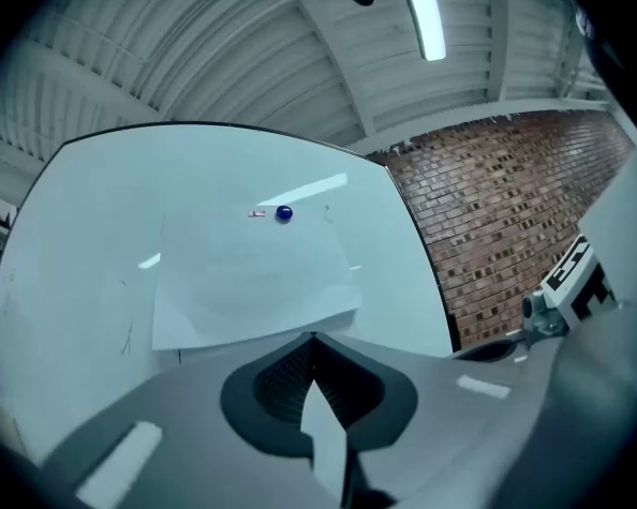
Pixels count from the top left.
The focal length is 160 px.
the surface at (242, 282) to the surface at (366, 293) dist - 21.2 cm
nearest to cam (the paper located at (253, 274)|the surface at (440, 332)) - The paper located at (253, 274)
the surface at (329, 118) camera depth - 137.6 cm
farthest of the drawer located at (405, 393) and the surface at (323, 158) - Not in the image
